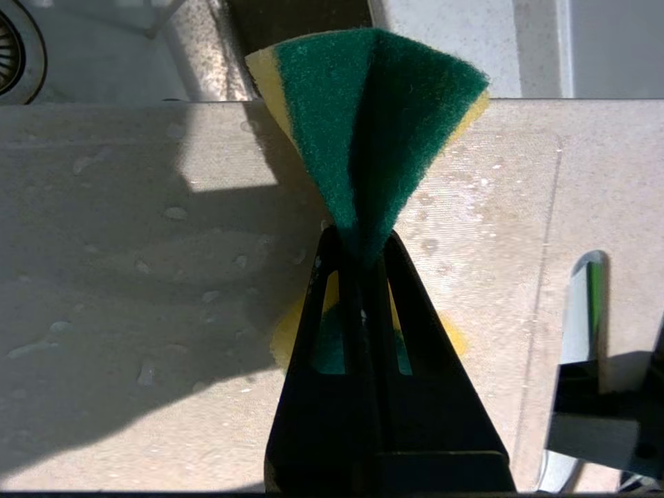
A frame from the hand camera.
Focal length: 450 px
From the viewpoint of this photo, the surface at (81, 164) is 12 centimetres away.
The distance from the surface at (235, 341) to the surface at (302, 241) is 4 centimetres.
Measured from the camera, the surface at (283, 318) is 15 centimetres away.
The vector from the surface at (81, 164) to the surface at (541, 63) has a length of 48 centimetres.
The estimated depth of the surface at (90, 313) from the camera is 14 centimetres.
The distance separating the surface at (90, 313) and the surface at (283, 318) is roughly 6 centimetres.
